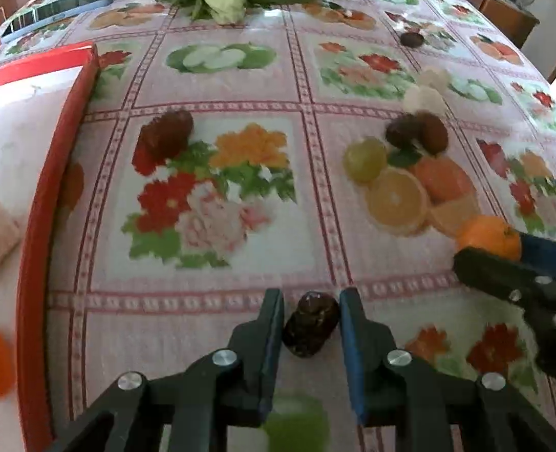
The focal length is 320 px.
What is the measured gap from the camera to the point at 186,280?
133mm

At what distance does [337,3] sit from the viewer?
0.314 meters

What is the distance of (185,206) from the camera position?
0.497 ft

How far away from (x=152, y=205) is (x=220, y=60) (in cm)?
13.6

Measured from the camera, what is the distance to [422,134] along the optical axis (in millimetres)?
184

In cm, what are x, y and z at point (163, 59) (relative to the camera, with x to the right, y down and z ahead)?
(-9.4, -13.1, 21.4)

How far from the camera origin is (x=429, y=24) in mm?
327

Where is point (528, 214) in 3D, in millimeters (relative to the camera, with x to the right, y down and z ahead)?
(181, -7, 176)

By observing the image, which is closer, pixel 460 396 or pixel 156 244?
pixel 460 396

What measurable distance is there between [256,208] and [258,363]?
89mm

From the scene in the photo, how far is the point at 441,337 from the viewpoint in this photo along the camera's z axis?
0.425 ft

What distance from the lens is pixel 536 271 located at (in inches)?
3.63

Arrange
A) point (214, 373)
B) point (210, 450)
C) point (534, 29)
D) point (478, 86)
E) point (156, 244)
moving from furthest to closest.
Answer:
1. point (534, 29)
2. point (478, 86)
3. point (156, 244)
4. point (214, 373)
5. point (210, 450)

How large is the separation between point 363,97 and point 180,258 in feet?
0.553

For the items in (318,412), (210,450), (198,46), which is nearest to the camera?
(210,450)

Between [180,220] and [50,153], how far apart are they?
0.077 metres

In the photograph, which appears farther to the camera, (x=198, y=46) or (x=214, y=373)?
(x=198, y=46)

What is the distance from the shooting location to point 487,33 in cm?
33.9

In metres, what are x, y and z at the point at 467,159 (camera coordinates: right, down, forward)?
(0.136, -0.048, 0.194)

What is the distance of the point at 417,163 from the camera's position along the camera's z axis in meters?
0.185

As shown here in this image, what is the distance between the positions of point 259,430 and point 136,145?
15.9 cm

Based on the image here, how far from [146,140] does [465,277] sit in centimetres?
17.5

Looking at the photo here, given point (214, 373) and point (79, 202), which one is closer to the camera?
point (214, 373)
